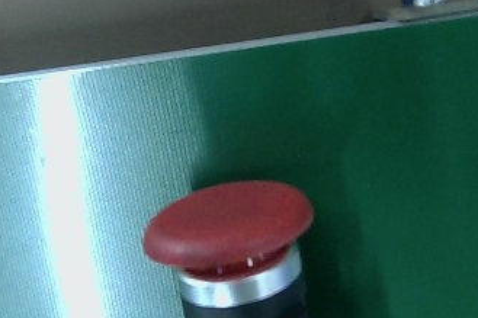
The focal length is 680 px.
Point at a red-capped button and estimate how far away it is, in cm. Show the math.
Location: (225, 225)
Endpoints: (145, 244), (310, 206)
Apparent size = √((310 - 145)² + (244 - 206)²) = 169 px
Actual size ≈ 4.0 cm
Depth = focal length × actual size / apparent size = 680 × 4.0 / 169 = 16.1 cm
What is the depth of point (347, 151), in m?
0.168
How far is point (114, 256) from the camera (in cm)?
18.4
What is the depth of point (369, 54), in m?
0.161
